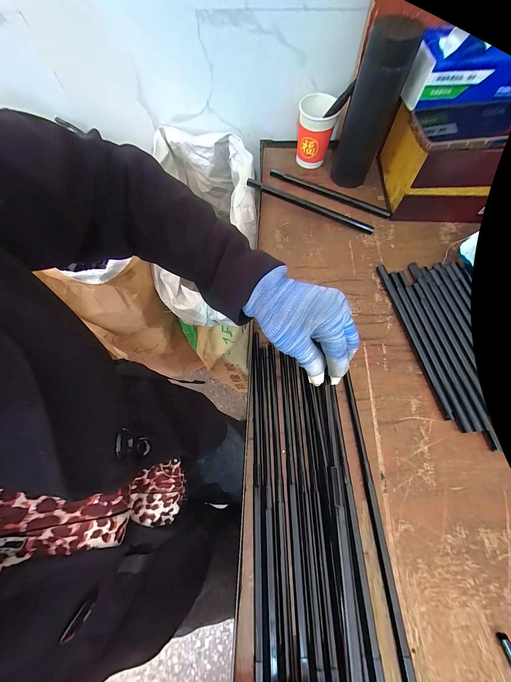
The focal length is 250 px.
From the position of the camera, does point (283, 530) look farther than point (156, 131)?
No

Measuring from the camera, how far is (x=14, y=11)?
1.160ft

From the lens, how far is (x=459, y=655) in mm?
220

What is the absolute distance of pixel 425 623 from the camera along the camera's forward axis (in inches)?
9.02

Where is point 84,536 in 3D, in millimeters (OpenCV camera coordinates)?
(-117, 134, 168)

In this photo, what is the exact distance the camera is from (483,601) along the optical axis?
0.771 ft

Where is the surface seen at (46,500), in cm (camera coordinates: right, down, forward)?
(-13.5, 10.3, 15.9)

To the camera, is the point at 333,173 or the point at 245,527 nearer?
the point at 245,527

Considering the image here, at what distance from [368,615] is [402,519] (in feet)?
0.292

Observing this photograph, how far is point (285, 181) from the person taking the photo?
0.462 meters

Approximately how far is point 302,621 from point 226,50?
0.827m

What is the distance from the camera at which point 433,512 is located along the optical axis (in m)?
0.263

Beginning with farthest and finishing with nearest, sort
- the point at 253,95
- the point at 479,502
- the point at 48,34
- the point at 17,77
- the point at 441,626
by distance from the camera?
1. the point at 253,95
2. the point at 17,77
3. the point at 48,34
4. the point at 479,502
5. the point at 441,626

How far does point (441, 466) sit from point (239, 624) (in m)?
0.264

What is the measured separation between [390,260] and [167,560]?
0.514 metres

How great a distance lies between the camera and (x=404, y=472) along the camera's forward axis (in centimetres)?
27.8

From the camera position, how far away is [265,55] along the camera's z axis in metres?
0.463

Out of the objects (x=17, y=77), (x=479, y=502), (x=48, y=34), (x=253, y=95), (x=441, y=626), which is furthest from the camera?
(x=253, y=95)

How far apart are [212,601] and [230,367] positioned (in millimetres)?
455

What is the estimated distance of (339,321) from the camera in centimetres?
20.7

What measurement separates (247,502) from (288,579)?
0.076m

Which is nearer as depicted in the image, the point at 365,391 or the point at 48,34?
the point at 365,391

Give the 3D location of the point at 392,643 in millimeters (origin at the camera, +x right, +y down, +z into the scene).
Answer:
(126, 278, 226)
